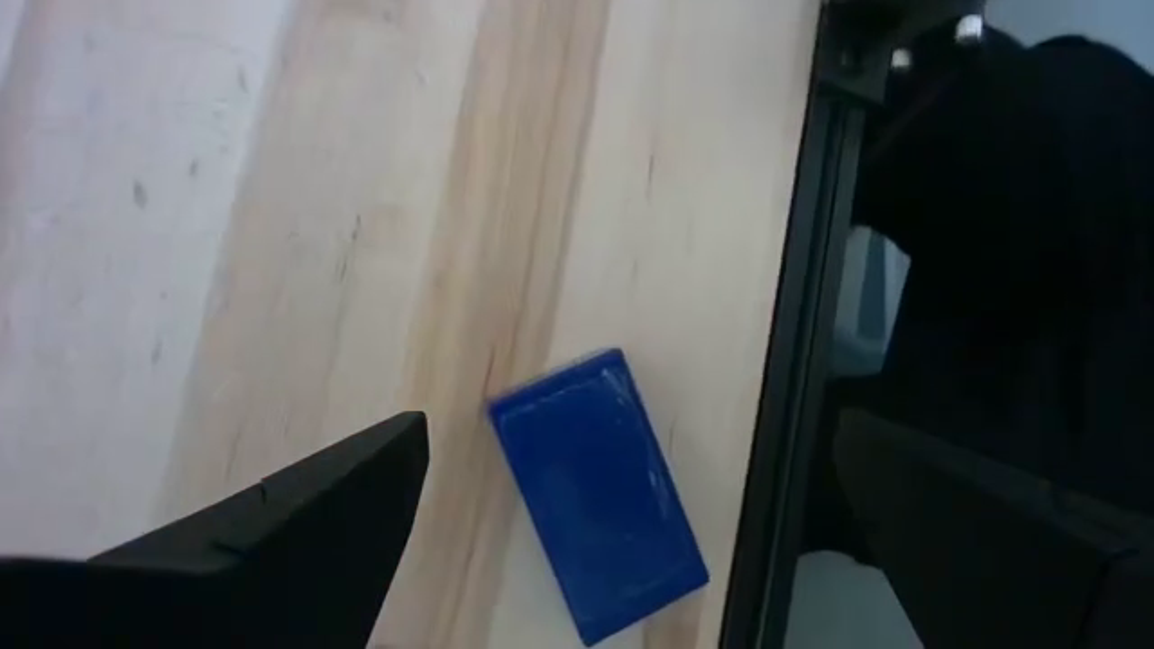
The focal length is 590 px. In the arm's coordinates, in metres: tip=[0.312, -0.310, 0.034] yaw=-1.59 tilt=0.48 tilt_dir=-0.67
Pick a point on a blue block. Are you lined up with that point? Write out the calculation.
Blue block: at (570, 422)
Going straight down, the gripper lands at: (589, 415)
Error right in the image ≈ -0.005 m
Error up in the image ≈ -0.001 m
Image right, in the arm's axes = (cos(yaw), sin(yaw)) = (cos(-1.59), sin(-1.59)) = (-0.019, -1.000)
Image up, in the arm's axes = (-sin(yaw), cos(yaw)) = (1.000, -0.019)
Move = error right · image right + error up · image up = -0.005 · (-0.019, -1.000) + (-0.001) · (1.000, -0.019) = (-0.001, 0.005) m
New position = tip + move = (0.312, -0.310) + (-0.001, 0.005) = (0.311, -0.305) m
Distance to move = √((-0.001)² + 0.005²) = 0.005 m
Lined up (within 0.02 m)? 0.005 < 0.02, so yes
